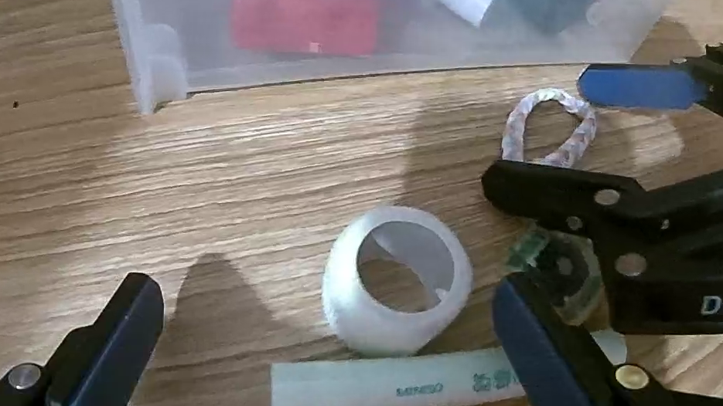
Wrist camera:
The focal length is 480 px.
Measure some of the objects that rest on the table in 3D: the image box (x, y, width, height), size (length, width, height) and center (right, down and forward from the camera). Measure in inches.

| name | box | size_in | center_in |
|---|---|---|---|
| white tape roll | [322, 206, 150, 150] | [1.5, 1.4, 1.0] | [0.3, 1.0, 5.1] |

